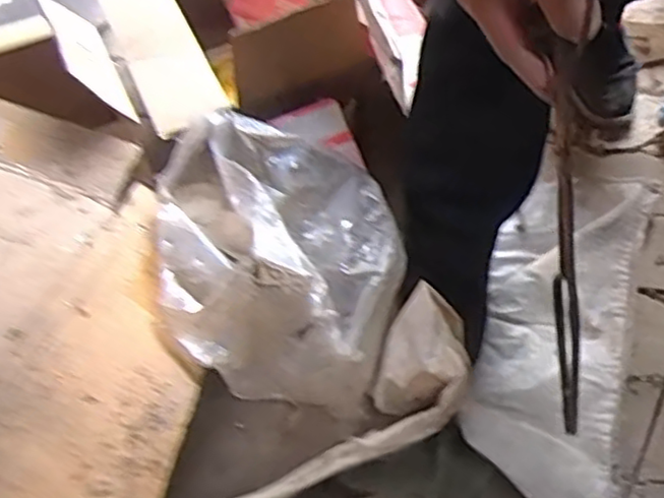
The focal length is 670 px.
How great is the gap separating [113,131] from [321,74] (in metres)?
0.264

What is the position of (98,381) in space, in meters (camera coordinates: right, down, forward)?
(-0.197, 0.112, 0.558)

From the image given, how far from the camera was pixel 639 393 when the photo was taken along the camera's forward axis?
0.785 m

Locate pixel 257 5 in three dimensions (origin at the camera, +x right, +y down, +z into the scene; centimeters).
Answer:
(-10.4, -33.9, 93.8)

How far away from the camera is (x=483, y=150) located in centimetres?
72.3

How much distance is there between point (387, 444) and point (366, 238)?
24.4 cm

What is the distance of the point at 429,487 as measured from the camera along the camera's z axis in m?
0.659

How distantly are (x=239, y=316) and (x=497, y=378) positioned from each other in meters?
0.315

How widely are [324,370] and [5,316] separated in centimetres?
30.3

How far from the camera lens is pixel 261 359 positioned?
67.3 centimetres

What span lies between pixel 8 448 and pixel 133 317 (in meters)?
0.199

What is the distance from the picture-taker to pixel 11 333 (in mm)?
524

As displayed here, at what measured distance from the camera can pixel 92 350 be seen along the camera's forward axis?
575mm

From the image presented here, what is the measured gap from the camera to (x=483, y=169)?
736 mm

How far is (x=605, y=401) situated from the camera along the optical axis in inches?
29.21

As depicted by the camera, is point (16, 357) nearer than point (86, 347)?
Yes

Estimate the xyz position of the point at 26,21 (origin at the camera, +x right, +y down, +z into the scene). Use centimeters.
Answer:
(-40.0, -29.8, 87.4)

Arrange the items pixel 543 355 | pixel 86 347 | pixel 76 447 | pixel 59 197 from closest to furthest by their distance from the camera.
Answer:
pixel 76 447, pixel 86 347, pixel 59 197, pixel 543 355

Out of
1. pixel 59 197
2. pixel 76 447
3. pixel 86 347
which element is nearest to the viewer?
pixel 76 447

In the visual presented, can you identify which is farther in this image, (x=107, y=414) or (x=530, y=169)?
(x=530, y=169)

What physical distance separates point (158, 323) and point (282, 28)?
1.182 ft

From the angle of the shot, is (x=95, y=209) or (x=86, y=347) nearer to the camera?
(x=86, y=347)

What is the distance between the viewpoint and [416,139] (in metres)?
0.737
